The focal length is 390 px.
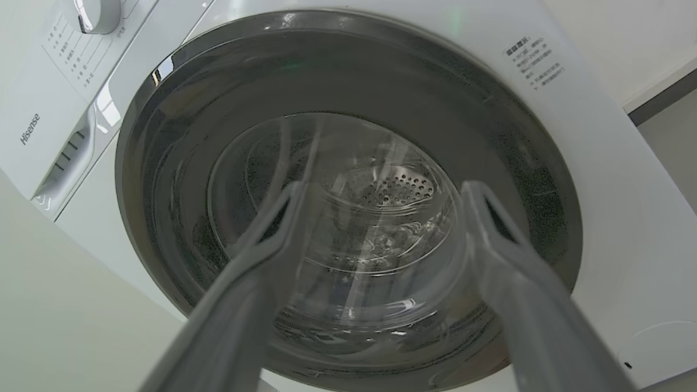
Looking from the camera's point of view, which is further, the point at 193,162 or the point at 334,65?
the point at 193,162

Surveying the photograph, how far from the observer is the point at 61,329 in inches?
47.48

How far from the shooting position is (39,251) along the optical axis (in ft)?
4.235

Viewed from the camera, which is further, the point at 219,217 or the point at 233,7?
the point at 219,217

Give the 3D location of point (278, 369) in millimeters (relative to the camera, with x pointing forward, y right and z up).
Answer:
(557, -96, -239)

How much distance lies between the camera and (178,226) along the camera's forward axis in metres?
0.469

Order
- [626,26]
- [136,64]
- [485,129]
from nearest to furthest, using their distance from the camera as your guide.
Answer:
[485,129] < [136,64] < [626,26]

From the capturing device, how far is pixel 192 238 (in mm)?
481

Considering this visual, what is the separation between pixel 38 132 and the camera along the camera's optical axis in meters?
0.496

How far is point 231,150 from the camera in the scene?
0.415 metres

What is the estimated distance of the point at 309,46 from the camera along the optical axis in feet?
0.983

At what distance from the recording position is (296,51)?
30.6 centimetres

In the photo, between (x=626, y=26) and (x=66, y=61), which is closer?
(x=66, y=61)

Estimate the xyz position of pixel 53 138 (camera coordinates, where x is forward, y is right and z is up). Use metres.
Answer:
(0.491, -0.361, 0.071)

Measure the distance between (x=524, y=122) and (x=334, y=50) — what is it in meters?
0.159

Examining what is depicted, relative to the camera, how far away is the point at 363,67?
11.96 inches

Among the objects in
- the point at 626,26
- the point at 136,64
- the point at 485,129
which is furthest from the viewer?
the point at 626,26

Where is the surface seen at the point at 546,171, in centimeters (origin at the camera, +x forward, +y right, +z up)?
(30.8, 16.4, 2.1)

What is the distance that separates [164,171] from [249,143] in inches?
3.79

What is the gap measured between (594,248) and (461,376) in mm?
229

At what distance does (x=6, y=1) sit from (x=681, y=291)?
5.245 feet

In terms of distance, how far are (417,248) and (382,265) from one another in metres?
0.058

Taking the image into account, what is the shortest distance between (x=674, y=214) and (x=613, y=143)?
10.9 cm
